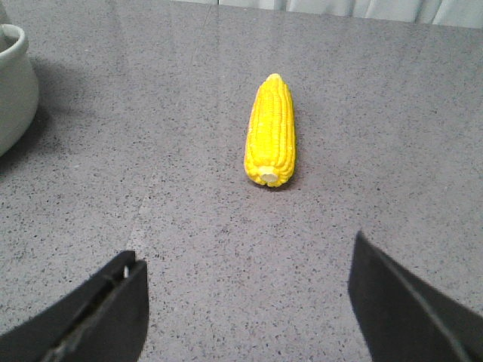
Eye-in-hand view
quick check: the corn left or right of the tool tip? Right
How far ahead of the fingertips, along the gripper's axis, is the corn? Approx. 0.262m
